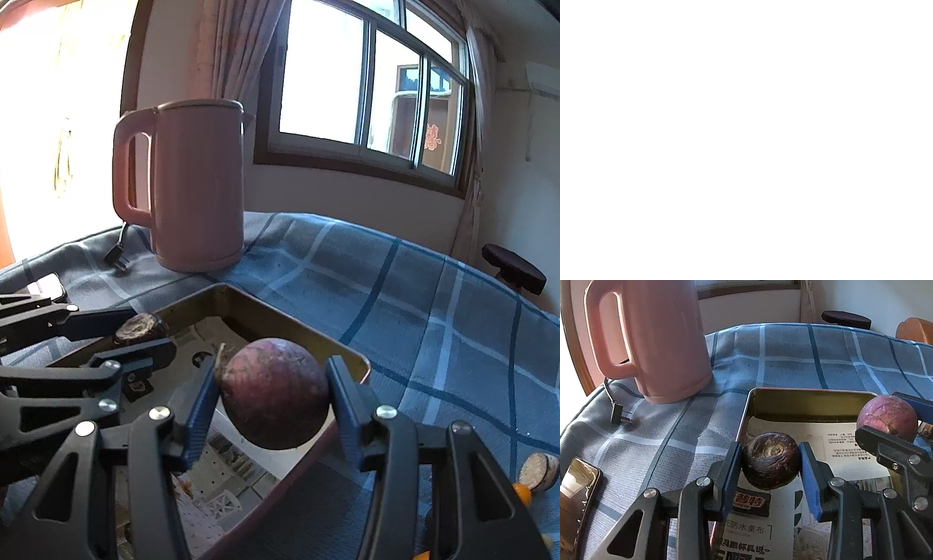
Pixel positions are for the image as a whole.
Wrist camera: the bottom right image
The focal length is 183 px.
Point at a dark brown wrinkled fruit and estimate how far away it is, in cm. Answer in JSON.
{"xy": [770, 460], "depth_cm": 10.3}
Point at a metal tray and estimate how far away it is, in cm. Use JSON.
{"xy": [811, 393], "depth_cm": 19.8}
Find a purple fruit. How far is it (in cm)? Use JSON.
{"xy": [887, 416], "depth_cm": 10.2}
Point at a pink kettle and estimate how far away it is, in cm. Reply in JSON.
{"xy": [659, 325], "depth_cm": 20.1}
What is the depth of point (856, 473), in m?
0.155
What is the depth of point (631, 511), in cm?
4.9
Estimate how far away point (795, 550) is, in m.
0.102
